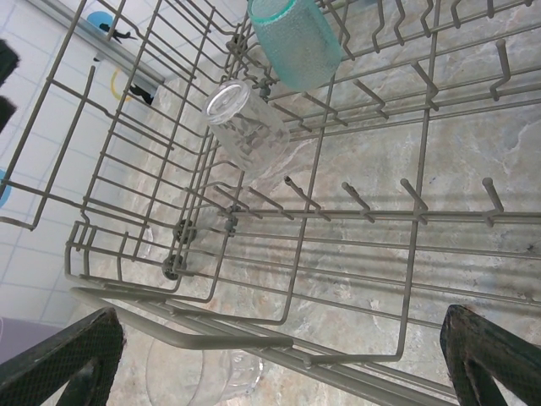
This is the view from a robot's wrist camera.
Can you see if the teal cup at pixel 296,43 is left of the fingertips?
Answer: No
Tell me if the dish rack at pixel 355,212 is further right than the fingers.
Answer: Yes
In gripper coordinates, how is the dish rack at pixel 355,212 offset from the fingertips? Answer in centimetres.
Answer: 7.4 centimetres right, 7.5 centimetres down, 21.4 centimetres forward
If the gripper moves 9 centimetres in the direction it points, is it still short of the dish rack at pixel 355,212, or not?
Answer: Yes
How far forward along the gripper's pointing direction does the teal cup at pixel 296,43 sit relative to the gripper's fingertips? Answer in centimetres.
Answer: Roughly 28.6 centimetres
